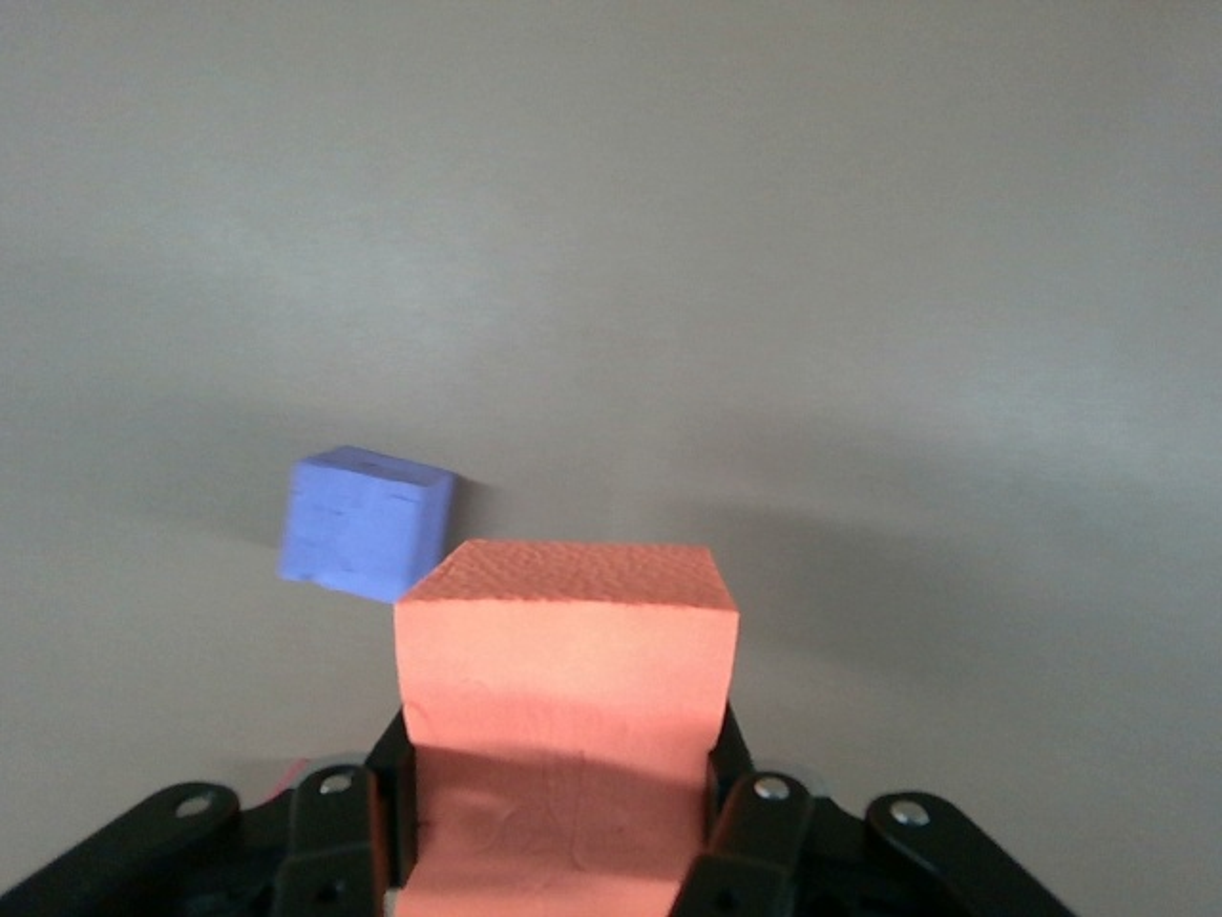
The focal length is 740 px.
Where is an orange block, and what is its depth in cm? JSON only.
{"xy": [566, 667], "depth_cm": 12.3}
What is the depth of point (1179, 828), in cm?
41.2
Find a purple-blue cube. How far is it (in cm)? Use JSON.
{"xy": [365, 522], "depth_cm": 34.5}
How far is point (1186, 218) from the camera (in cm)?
36.9
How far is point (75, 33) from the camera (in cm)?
37.7
